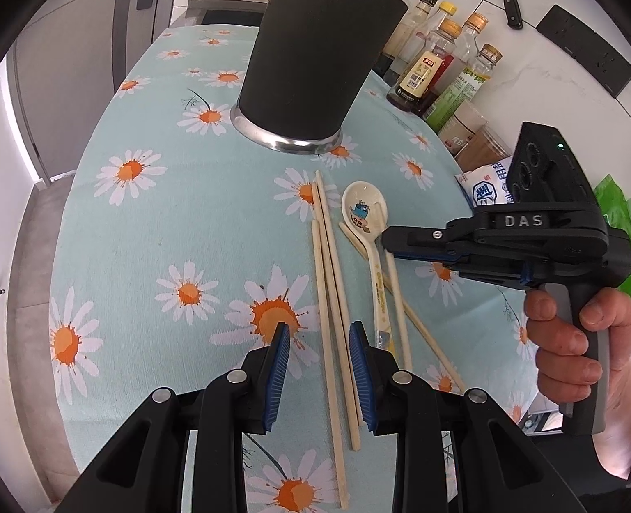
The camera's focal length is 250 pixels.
Input: Estimate how far from the lens the bottles at pixel 435,74 is. Report lengths in cm.
Output: ~31.3 centimetres
Input: Quick one: depth of the surface at 319,272 (cm)?
Output: ~16.3 centimetres
Input: If I'm looking through this camera, how far away is the black utensil holder at pixel 316,62 (cm)?
Output: ~14.5 centimetres
